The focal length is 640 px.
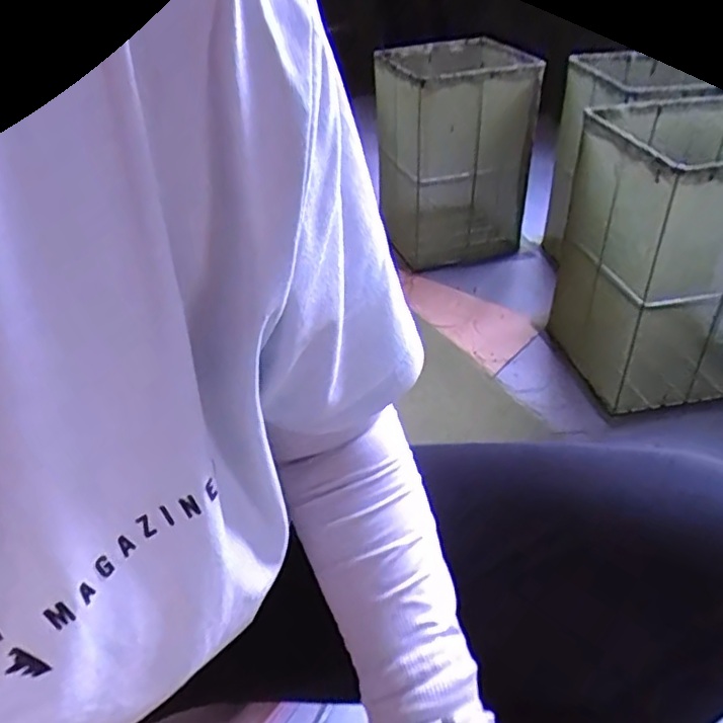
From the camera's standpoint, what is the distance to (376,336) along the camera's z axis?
1.002 feet

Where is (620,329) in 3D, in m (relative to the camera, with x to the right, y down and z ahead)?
(0.422, -0.052, 1.048)

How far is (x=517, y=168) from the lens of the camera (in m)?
1.424

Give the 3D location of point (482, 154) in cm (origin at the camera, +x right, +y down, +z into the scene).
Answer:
(25.6, -43.8, 135.8)

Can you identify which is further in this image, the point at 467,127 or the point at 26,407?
the point at 467,127

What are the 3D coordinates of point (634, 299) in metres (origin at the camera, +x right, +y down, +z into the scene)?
(0.407, -0.093, 0.959)

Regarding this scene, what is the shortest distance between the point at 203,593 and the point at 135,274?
14.9cm

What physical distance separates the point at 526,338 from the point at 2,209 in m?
1.165

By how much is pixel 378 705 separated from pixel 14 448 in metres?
0.234

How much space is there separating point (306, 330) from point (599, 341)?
3.263ft

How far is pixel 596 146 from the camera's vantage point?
98.2 centimetres

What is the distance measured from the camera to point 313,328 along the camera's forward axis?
0.826 feet

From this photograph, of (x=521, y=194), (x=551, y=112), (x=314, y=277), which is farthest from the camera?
(x=521, y=194)

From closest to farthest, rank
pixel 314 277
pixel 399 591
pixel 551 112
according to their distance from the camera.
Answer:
1. pixel 314 277
2. pixel 399 591
3. pixel 551 112

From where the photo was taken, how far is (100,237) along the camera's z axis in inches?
7.86

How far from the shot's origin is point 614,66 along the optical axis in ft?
4.037

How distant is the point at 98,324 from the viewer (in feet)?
0.682

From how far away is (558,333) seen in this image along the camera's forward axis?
1.337m

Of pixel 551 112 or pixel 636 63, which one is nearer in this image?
pixel 636 63

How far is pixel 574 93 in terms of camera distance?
3.844ft

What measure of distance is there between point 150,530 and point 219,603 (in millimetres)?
61

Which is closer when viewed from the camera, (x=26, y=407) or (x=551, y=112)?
(x=26, y=407)

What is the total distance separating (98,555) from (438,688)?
184mm
